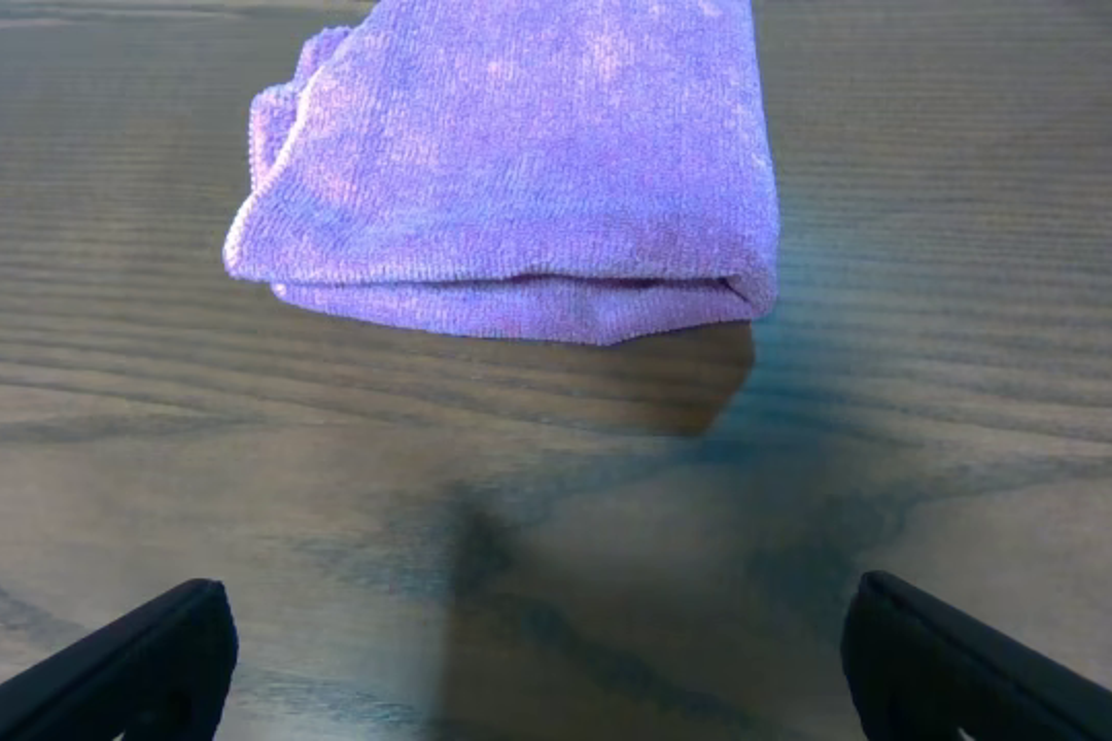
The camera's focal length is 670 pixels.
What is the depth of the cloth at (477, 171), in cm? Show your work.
Actual size ≈ 15.2 cm
Opposite edges: (252, 171), (773, 171)
Apparent size = 773 - 252 = 521 px
Depth = focal length * actual size / apparent size = 670 * 15.2 / 521 = 19.5 cm
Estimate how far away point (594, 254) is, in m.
0.169
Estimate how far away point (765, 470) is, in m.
0.177
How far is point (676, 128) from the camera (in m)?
0.181
